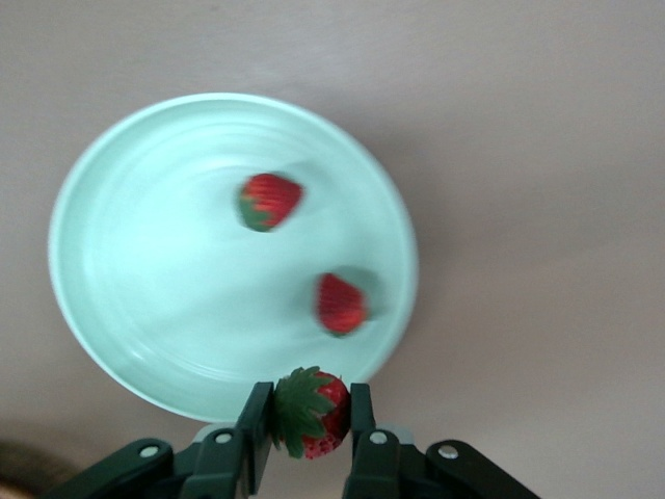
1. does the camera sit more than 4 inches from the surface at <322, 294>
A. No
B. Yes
B
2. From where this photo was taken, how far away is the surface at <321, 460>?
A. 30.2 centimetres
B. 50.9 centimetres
A
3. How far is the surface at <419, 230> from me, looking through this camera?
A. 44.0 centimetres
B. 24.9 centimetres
B
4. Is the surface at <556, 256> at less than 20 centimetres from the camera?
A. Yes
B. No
B
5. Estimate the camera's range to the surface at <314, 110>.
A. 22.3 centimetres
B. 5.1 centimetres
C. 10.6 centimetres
A
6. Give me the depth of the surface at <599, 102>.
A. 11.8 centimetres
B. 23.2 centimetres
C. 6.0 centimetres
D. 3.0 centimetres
B
